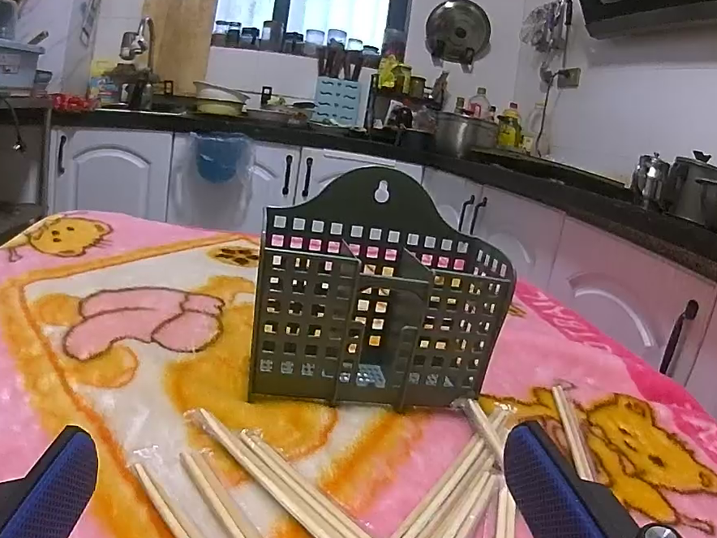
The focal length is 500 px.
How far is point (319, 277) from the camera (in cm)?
31.6
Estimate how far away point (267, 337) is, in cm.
32.9
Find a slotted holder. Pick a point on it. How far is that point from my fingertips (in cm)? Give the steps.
Where the fingertips would meet: at (292, 428), depth ≈ 13.1 cm
Slotted holder: at (341, 263), depth ≈ 31.3 cm
Ahead = object depth - fingertip depth = 31.3 - 13.1 = 18.2 cm
Right of the fingertips ≈ 3.0 cm
Down from the fingertips ≈ -5.6 cm
Total distance = √(ahead² + right² + down²) = √(18.2² + 3.0² + (-5.6)²) = 19.3 cm
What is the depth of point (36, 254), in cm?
56.5
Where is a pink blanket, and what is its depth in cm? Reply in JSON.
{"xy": [111, 325], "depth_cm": 41.5}
